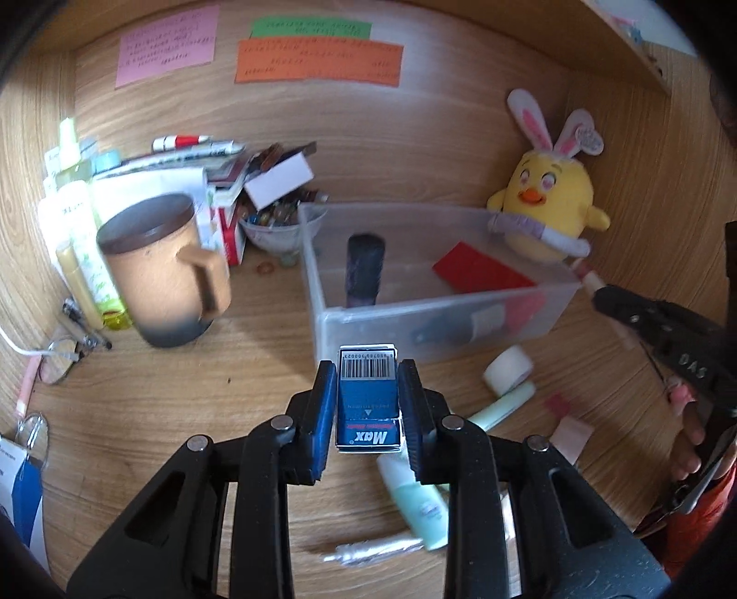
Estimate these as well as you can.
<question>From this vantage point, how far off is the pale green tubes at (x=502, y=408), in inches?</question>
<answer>7.3 inches</answer>
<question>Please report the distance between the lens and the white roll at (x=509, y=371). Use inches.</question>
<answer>7.5 inches</answer>
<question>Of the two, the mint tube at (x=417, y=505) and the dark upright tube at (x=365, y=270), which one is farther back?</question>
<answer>the dark upright tube</answer>
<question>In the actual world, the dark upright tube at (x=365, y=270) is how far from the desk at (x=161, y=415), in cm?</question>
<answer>19.2 centimetres</answer>
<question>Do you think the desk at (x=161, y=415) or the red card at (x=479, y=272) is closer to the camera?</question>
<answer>the desk</answer>
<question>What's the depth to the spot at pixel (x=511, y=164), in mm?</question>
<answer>406 millimetres</answer>
